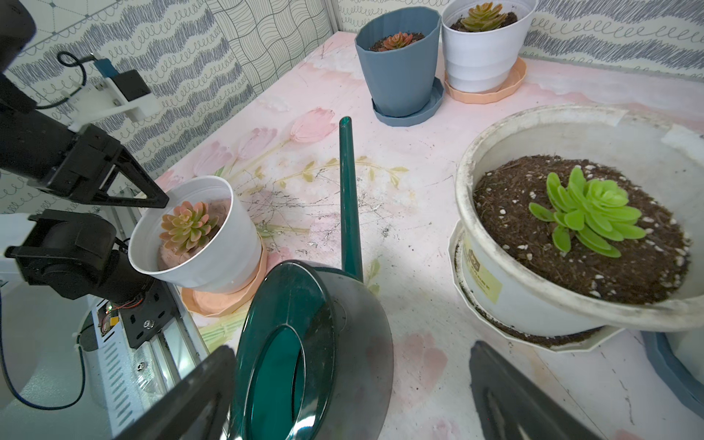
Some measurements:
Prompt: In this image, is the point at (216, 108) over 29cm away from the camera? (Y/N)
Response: Y

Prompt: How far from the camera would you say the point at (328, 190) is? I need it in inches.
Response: 16.6in from the camera.

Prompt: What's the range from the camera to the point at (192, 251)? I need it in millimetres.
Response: 301mm, roughly.

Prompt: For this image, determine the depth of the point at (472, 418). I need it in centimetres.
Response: Its depth is about 22.8cm.

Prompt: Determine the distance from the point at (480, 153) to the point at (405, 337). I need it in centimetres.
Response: Close to 19.6cm.

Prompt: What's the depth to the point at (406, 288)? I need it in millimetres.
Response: Somewhere near 305mm.

